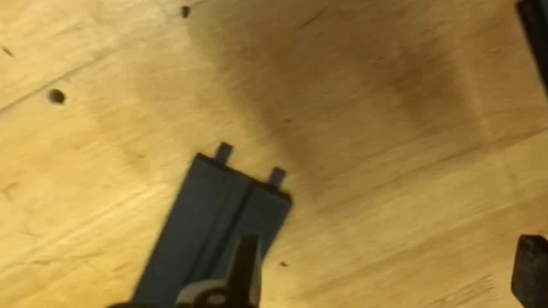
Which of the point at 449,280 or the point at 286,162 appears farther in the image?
the point at 449,280

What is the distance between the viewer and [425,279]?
312 mm

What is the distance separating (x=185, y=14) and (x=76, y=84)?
7.5 centimetres

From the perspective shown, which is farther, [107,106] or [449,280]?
[449,280]

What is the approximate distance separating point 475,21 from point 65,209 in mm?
269

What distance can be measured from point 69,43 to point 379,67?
175 mm

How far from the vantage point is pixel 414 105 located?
0.923 feet

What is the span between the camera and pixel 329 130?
286mm

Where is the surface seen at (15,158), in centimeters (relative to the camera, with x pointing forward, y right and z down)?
(29.5, -15.5, 0.3)

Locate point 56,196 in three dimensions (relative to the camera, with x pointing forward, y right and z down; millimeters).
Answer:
(301, -134, 26)

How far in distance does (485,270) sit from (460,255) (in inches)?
0.87

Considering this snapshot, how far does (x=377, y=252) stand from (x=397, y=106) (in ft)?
0.319

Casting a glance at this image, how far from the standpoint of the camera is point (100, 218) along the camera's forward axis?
11.97 inches

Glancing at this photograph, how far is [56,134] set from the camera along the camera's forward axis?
0.291m

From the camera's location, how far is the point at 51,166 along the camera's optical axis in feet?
0.971

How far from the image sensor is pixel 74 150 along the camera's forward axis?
0.293m

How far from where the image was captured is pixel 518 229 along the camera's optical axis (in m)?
0.302

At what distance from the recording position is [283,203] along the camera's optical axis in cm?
28.9

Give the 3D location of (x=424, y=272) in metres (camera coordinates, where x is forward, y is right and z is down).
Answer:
(0.311, 0.101, 0.080)
